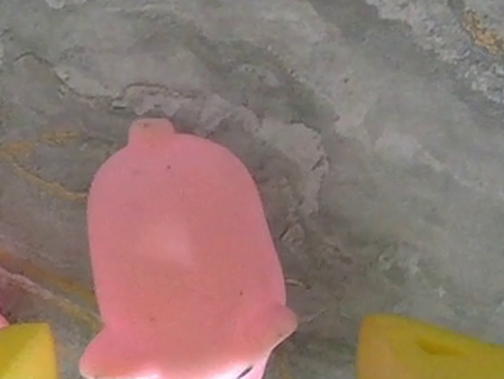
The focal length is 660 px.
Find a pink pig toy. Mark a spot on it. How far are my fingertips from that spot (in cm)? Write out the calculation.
Where the fingertips would meet: at (207, 350), depth ≈ 9.3 cm
Pink pig toy: at (188, 278), depth ≈ 9.9 cm
Ahead = object depth - fingertip depth = 9.9 - 9.3 = 0.6 cm
Right of the fingertips ≈ -0.3 cm
Down from the fingertips ≈ -0.9 cm
Total distance = sqrt(ahead^2 + right^2 + down^2) = sqrt(0.6^2 + (-0.3)^2 + (-0.9)^2) = 1.1 cm
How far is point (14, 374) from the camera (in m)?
0.08
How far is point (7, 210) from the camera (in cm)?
12.7
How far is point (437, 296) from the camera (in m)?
0.12
